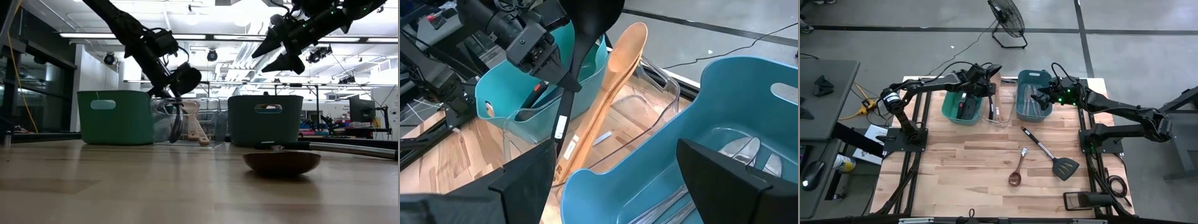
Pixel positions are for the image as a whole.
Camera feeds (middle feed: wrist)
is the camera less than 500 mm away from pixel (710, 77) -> Yes
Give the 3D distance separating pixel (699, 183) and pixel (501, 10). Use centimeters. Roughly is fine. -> I'd say 30 cm.
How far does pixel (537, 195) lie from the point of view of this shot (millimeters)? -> Roughly 81 mm.
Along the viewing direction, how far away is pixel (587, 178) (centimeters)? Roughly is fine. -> I'd estimate 24 cm.
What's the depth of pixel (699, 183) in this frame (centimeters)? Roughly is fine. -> About 9 cm.
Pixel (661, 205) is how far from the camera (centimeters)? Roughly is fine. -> Depth: 28 cm.
